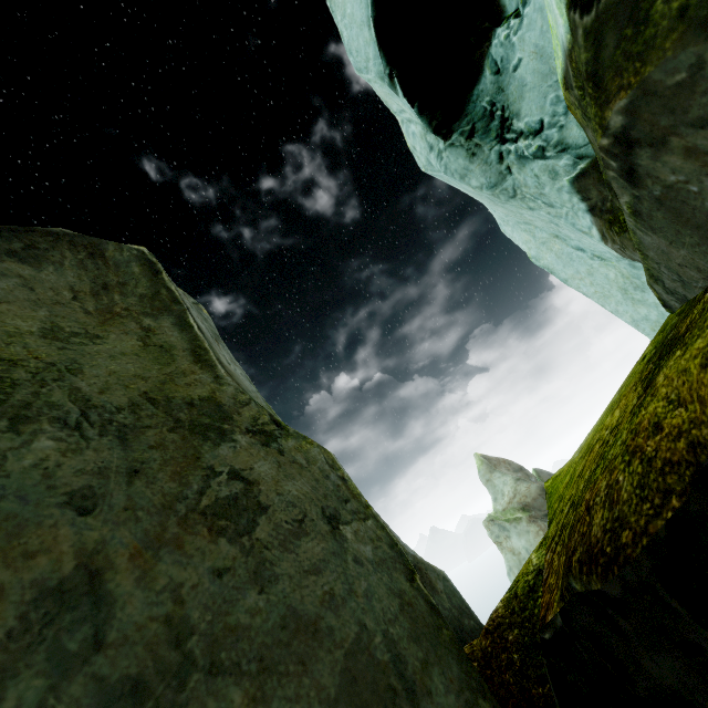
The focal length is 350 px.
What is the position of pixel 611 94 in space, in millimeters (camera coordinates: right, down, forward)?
(496, -501, 683)

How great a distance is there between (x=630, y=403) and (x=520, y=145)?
1684 millimetres

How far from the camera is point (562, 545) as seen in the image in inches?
42.6

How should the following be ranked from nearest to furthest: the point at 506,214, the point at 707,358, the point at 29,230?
1. the point at 707,358
2. the point at 29,230
3. the point at 506,214

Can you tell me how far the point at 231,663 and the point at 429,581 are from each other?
1.92m

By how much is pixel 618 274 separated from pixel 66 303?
11.0ft

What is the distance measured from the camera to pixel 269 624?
29.1 inches

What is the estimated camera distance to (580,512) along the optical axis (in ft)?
3.17

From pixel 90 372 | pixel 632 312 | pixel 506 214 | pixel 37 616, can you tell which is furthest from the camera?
pixel 506 214

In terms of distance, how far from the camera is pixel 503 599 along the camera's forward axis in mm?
1956

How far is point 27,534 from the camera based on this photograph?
0.65 m

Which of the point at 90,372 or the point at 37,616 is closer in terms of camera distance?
the point at 37,616

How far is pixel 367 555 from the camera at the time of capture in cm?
99

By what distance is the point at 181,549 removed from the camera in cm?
77

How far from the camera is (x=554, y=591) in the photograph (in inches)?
39.8

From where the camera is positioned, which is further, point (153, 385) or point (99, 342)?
point (99, 342)

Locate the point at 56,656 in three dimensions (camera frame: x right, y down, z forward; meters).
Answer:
(-0.47, 0.48, 0.56)

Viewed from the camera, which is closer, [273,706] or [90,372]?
[273,706]

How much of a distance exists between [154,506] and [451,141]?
8.15 ft

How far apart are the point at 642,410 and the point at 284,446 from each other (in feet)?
3.30

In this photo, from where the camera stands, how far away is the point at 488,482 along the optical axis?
44.8m

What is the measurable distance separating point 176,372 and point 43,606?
78 cm

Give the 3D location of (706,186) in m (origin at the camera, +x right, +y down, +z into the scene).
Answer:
(0.68, -0.32, 0.68)
